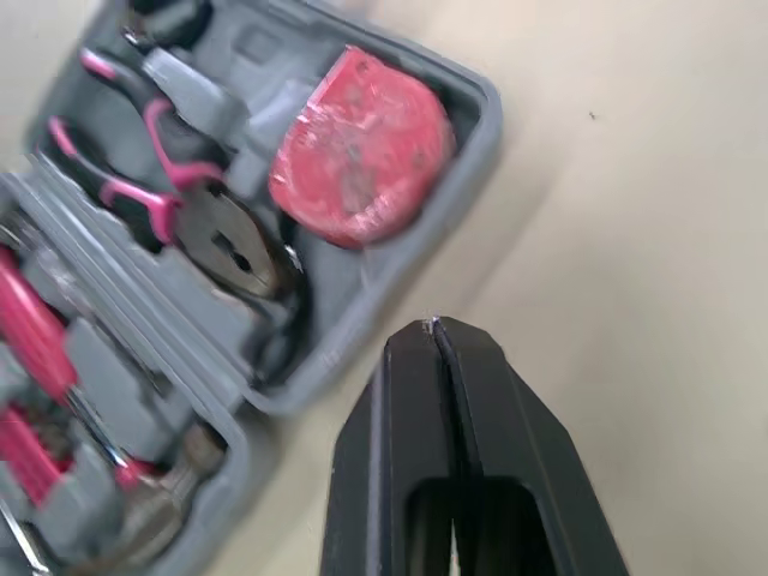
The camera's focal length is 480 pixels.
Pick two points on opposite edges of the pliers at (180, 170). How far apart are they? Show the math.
Actual span ≈ 4.9 cm
Edge pixels: (128, 227), (211, 138)
Span in the image = √((211 - 128)² + (227 - 138)²) = 122 px
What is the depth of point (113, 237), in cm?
18.9
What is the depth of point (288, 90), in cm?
17.0
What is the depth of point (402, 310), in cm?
15.6
